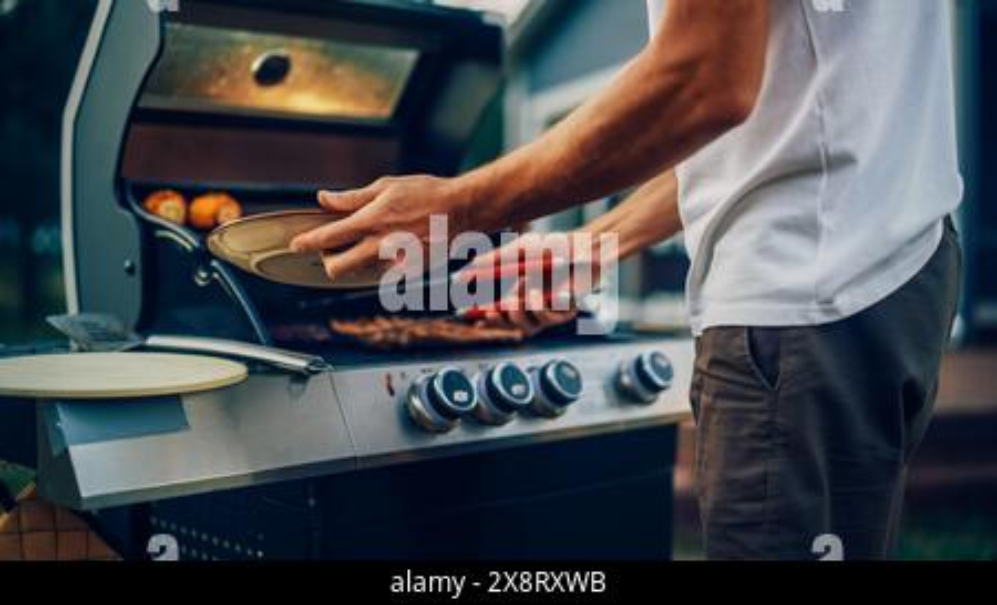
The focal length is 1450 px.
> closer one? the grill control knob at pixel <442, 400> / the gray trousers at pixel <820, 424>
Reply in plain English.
Weighing the grill control knob at pixel <442, 400> against the gray trousers at pixel <820, 424> for camera distance, the nearer is the gray trousers.
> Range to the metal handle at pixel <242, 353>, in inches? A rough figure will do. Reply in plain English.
Measured from the camera, the metal handle at pixel <242, 353> is 63 in away.
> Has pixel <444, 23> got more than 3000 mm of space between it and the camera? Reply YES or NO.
NO
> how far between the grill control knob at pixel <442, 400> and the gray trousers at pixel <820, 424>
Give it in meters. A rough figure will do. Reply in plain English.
Between the grill control knob at pixel <442, 400> and the gray trousers at pixel <820, 424>, the distance is 0.46 m.
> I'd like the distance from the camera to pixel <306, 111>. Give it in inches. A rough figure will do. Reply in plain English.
Pixel <306, 111> appears at a camera distance of 83 in.
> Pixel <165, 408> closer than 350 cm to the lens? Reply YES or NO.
YES
